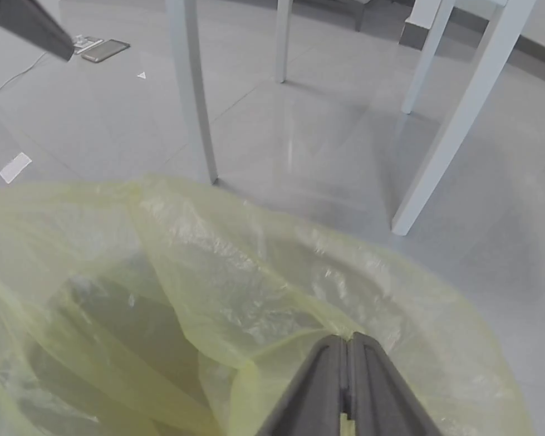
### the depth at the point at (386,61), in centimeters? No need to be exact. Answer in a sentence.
The distance from the camera to the point at (386,61) is 80 cm.

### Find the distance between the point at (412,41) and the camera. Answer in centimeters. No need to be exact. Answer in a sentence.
The point at (412,41) lies at roughly 87 cm from the camera.

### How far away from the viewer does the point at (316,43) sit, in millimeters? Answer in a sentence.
In camera coordinates, the point at (316,43) has a depth of 862 mm.

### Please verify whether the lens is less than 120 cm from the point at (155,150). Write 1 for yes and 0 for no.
1

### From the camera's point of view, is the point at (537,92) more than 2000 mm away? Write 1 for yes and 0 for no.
0

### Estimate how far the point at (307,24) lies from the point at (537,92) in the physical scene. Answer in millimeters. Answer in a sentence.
The vector from the point at (537,92) to the point at (307,24) has a length of 992 mm.

